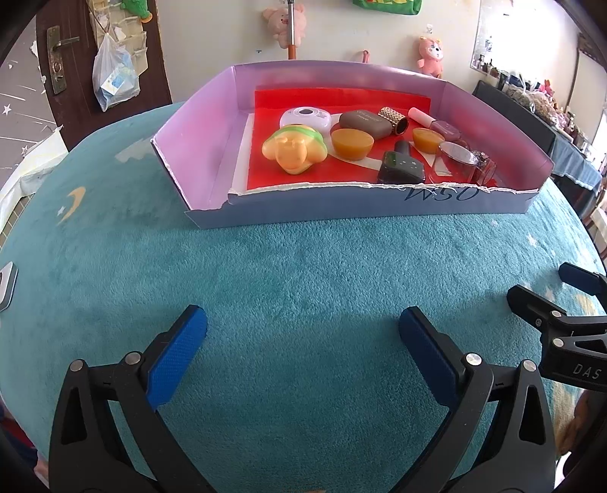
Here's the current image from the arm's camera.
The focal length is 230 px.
Depth comparison between the cardboard tray at pixel [379, 207] and the spot at [216, 88]: which is farther?
(1) the spot at [216, 88]
(2) the cardboard tray at pixel [379, 207]

1

Depth comparison between the spot at [425, 63] and the spot at [402, 211]: which is farther?
(1) the spot at [402, 211]
(2) the spot at [425, 63]

2

Depth comparison between the spot at [453, 288] and the spot at [358, 176]: which is farther?
(1) the spot at [453, 288]
(2) the spot at [358, 176]

2

Is the spot at [404, 60] less than 40 cm from the camera?
(1) Yes
(2) No

2

Please tell me the depth of the spot at [181, 76] as seen from the camera.
(1) 90.8 cm
(2) 207.7 cm
(3) 137.4 cm
(4) 314.0 cm

1

